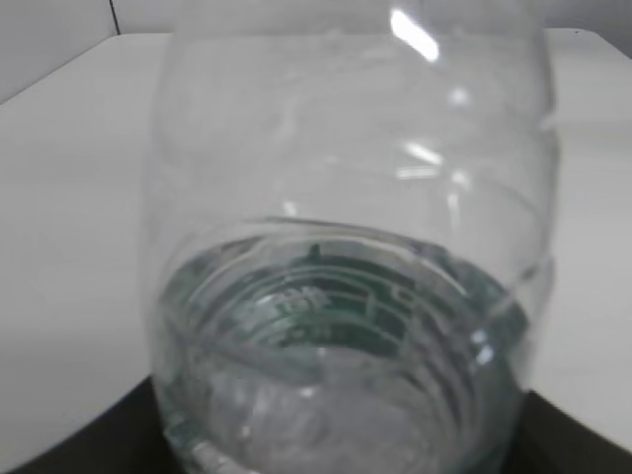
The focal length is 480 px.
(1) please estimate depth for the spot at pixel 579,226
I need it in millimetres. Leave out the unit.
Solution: 275
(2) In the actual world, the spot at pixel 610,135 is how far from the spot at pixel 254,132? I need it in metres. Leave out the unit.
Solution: 0.268
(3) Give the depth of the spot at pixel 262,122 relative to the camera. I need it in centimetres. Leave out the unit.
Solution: 39.2
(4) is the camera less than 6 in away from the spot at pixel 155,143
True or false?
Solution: False.
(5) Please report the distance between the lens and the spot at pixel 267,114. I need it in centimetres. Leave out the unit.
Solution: 40.4
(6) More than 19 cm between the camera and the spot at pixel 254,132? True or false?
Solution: True.
